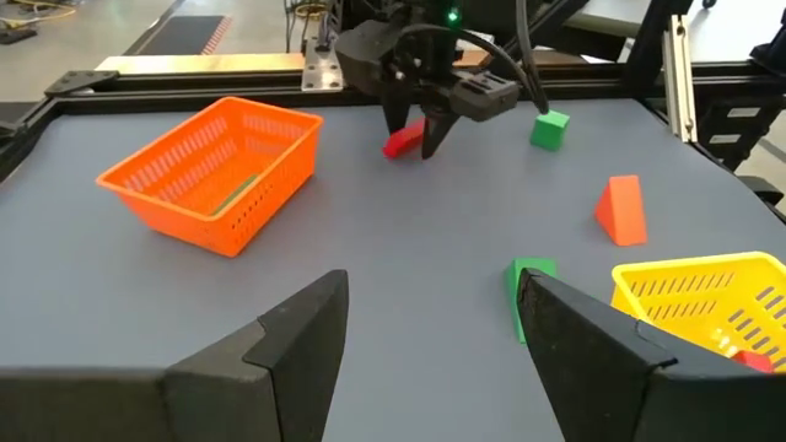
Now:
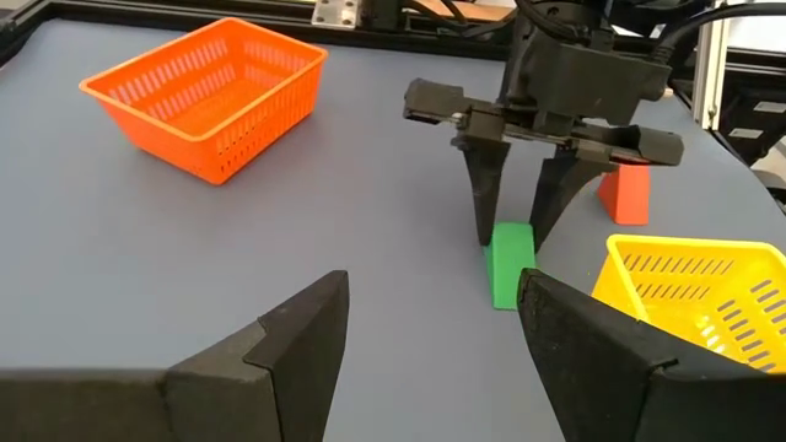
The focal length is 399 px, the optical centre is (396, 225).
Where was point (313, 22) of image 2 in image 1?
[304, 89]
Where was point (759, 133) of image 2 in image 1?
[737, 137]
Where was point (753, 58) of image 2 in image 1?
[716, 70]
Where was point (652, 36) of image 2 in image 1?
[620, 60]
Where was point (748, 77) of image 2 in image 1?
[716, 88]
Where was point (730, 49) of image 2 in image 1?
[693, 65]
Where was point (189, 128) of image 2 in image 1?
[200, 206]
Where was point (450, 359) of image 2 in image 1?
[477, 403]
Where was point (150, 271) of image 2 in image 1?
[177, 351]
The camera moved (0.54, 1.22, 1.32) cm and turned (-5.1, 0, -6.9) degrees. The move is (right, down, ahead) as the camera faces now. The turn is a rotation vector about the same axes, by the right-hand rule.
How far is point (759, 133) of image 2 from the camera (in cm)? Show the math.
Same point in image 1: (737, 137)
Lens distortion: small
Corrected for the turn = (737, 137) rotated by (5.1, 0, 6.9) degrees = (754, 142)
Shift in y = 142 − 133 = 9 px, too small to triangulate
Depth ≈ 56.1 cm
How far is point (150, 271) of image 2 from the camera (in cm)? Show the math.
Same point in image 1: (177, 351)
Lens distortion: small
Corrected for the turn = (177, 351) rotated by (5.1, 0, 6.9) degrees = (170, 287)
Shift in x = 170 − 150 = 20 px
Pixels from centre = 170 − 396 = -226 px
Depth = (focal length × move right − pixels from centre × move ahead) / shift = (399 × 0.54 − (-226) × 1.32) / 20 = (215.46 − (-298.32)) / 20 = 513.78 / 20 = 25.7 cm
